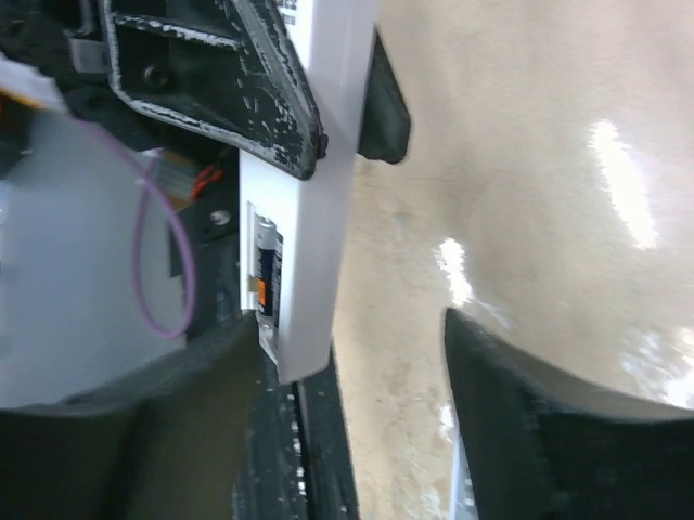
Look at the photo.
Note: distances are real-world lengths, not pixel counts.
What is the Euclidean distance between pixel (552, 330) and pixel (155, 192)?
40 centimetres.

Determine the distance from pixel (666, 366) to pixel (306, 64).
22 centimetres.

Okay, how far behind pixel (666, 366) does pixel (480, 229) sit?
6 centimetres.

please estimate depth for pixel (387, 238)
30 centimetres.

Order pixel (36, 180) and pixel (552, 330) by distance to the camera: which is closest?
Pixel (552, 330).

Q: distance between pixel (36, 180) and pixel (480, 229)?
65 centimetres.

